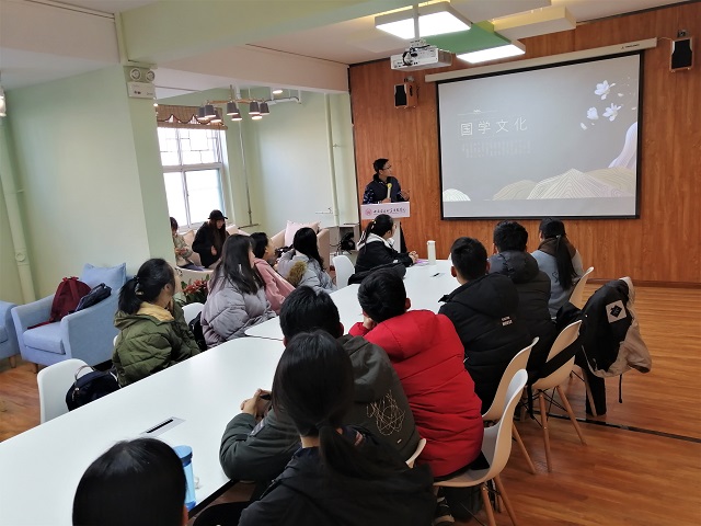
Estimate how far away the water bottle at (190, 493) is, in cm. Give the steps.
Edges: (181, 444), (194, 507)
True size ≈ 17.8 cm
Size in the image = sqrt((194 - 181)^2 + (507 - 444)^2) = 64 px
Focal length ≈ 550 px
Depth = focal length * true size / size in the image = 550 * 17.8 / 64 = 153.0 cm
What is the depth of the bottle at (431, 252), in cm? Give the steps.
Edges: (431, 239), (432, 264)
True size ≈ 22.5 cm
Size in the image = sqrt((432 - 431)^2 + (264 - 239)^2) = 25 px
Depth = focal length * true size / size in the image = 550 * 22.5 / 25 = 495.0 cm
